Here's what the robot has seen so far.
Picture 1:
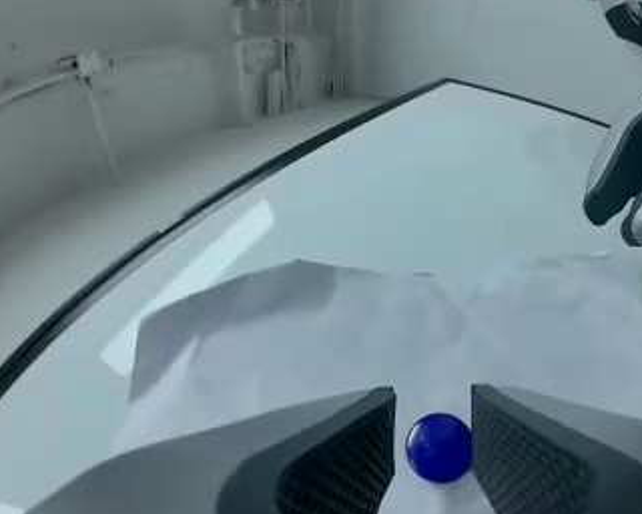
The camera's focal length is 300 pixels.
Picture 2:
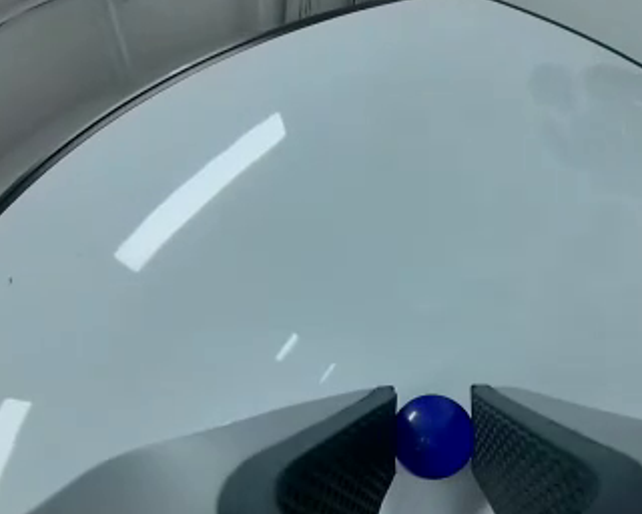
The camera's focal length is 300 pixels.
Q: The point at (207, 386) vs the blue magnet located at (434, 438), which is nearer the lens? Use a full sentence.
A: Depth-wise, of the point at (207, 386) and the blue magnet located at (434, 438), the nearer is the blue magnet located at (434, 438).
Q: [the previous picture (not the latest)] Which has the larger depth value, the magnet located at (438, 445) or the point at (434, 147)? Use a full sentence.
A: Between the magnet located at (438, 445) and the point at (434, 147), the greater distance from the camera belongs to the point at (434, 147).
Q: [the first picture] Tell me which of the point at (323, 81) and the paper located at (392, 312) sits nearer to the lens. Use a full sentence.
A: Between the point at (323, 81) and the paper located at (392, 312), the one closer to the camera is the paper located at (392, 312).
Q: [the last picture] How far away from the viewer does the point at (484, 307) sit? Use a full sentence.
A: By my estimate, the point at (484, 307) is 5 inches from the camera.
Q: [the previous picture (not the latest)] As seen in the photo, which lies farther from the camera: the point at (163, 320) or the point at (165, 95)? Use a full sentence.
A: Of the point at (163, 320) and the point at (165, 95), the one sitting further away is the point at (165, 95).
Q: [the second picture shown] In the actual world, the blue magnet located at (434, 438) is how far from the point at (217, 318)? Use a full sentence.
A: From the blue magnet located at (434, 438) to the point at (217, 318) it is 4 inches.
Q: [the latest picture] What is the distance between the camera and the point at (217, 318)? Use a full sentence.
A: Seen from the camera, the point at (217, 318) lies at a depth of 5 inches.
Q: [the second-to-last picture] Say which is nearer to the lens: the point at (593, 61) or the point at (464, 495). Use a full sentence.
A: For the point at (593, 61) versus the point at (464, 495), closer to the camera is the point at (464, 495).
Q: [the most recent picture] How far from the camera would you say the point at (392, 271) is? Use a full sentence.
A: The camera sees the point at (392, 271) at a depth of 6 inches.
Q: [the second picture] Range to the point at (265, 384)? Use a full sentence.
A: The camera sees the point at (265, 384) at a depth of 5 inches.
